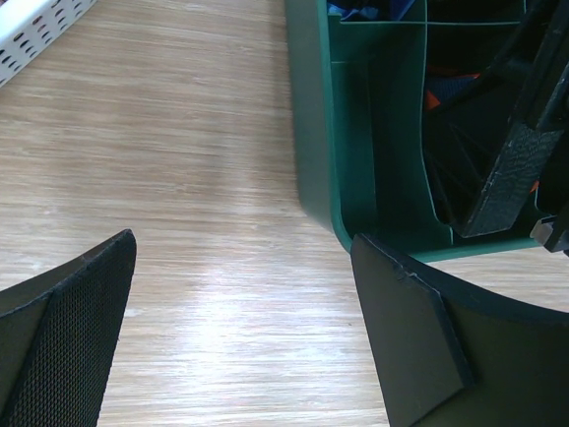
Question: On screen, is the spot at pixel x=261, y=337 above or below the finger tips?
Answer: Below.

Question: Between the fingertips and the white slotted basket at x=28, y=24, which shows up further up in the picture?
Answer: The white slotted basket at x=28, y=24.

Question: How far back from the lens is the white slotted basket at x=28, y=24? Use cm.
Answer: Approx. 14.8 centimeters.

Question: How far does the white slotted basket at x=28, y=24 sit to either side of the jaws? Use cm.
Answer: Left by 8.4 centimeters.

